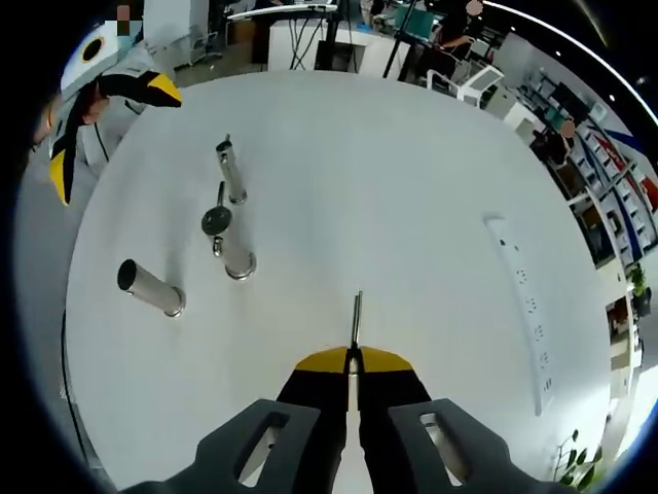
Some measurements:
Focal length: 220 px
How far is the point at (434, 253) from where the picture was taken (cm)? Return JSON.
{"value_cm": 20.7}
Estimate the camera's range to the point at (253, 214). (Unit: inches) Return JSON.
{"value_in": 7.4}
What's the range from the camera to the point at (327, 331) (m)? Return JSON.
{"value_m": 0.157}
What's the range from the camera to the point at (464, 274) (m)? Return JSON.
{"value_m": 0.204}
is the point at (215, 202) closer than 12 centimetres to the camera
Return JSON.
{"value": false}
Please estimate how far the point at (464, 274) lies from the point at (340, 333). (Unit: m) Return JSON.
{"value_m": 0.143}
